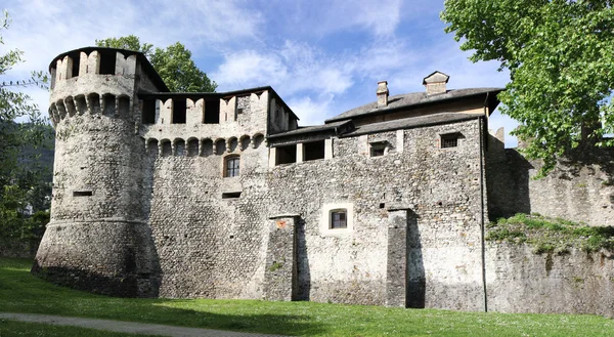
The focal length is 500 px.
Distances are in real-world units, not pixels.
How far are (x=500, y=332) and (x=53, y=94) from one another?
26.8m

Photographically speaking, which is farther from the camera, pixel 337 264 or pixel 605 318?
pixel 337 264

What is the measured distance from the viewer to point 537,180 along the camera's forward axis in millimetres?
24047

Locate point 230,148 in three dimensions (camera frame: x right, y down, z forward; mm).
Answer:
(-4246, -1140, 27766)

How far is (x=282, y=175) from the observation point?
85.6 ft

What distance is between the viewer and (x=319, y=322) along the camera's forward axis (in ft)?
46.3

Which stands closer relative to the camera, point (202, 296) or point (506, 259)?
point (506, 259)

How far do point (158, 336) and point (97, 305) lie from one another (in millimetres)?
8463

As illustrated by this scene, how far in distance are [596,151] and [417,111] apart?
8.81 meters

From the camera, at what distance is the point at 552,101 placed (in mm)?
18812

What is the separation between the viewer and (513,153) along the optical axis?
24875 mm

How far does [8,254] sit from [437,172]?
2739cm

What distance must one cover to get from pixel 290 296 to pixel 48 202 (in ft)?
160

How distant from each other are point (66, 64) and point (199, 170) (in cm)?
978

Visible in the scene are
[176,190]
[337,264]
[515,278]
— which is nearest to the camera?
[515,278]

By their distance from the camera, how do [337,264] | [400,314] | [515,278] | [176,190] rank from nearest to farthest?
[400,314]
[515,278]
[337,264]
[176,190]

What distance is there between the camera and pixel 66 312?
616 inches

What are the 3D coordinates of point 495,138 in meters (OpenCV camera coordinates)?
(9.82, -1.54, 25.92)

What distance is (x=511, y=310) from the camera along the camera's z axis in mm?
19531

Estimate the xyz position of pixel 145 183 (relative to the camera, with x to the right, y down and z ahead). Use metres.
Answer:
(-9.07, 0.86, 28.06)

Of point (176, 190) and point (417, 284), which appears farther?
point (176, 190)

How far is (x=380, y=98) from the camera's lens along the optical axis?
29.2m

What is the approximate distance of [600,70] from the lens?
54.3ft
